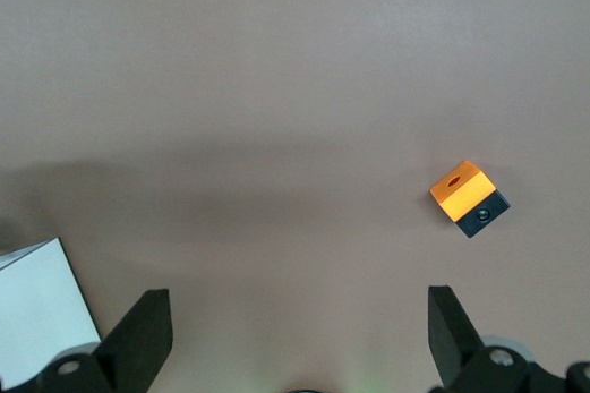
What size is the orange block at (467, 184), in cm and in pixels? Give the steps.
Real size ≈ 7.0 cm
Edges: (442, 206), (483, 172)
Size in pixels = sqrt((483 - 442)^2 + (206 - 172)^2) = 53 px
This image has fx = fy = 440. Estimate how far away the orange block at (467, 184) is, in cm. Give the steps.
Depth = focal length * real size / size in pixels = 440 * 7.0 / 53 = 58.1 cm
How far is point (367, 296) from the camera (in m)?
0.691
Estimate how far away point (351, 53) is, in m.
0.633
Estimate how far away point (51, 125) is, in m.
0.667
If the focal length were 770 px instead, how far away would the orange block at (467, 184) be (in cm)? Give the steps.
Depth = focal length * real size / size in pixels = 770 * 7.0 / 53 = 101.7 cm
